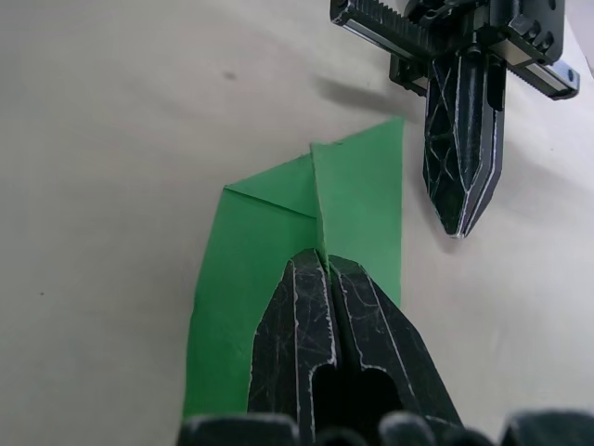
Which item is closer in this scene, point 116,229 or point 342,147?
point 116,229

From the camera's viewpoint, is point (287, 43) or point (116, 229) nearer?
point (116, 229)

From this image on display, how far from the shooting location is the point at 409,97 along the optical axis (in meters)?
0.176

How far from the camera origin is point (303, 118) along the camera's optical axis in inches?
5.47

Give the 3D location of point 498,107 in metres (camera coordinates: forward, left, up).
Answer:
(0.149, -0.083, 0.047)

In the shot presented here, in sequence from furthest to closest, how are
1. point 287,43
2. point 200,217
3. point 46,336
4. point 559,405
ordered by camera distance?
point 287,43 > point 559,405 > point 200,217 > point 46,336

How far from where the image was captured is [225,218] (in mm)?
109

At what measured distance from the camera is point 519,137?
0.680 ft

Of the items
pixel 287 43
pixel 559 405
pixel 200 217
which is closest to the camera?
pixel 200 217

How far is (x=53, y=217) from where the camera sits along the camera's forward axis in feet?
0.291

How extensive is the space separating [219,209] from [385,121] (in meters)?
0.089

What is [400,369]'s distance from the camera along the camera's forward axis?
59mm

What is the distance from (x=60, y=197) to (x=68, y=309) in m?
0.029

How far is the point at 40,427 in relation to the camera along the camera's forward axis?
2.81 inches

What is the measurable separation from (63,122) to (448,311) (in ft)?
0.443

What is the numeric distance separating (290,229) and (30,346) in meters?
0.071

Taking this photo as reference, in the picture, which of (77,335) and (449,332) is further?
(449,332)

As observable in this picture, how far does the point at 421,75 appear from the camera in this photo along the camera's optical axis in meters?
0.167

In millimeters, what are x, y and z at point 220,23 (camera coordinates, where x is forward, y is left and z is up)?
(143, 31, 78)

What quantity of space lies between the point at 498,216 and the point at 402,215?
0.188 ft

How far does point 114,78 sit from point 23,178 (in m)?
0.042

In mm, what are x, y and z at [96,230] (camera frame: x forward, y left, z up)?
(92, 51, -3)

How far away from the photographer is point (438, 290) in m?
0.130
